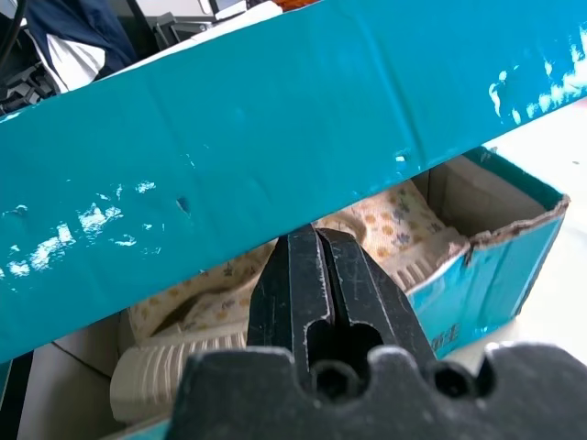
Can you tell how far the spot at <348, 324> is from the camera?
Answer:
6.1 centimetres
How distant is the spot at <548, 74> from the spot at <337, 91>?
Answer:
5.5 centimetres
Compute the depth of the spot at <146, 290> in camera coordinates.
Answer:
8.1 centimetres
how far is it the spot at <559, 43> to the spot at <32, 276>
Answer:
13.7 centimetres
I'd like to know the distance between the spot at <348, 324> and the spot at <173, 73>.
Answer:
6.5 centimetres
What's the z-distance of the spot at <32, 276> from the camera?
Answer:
8.0 centimetres
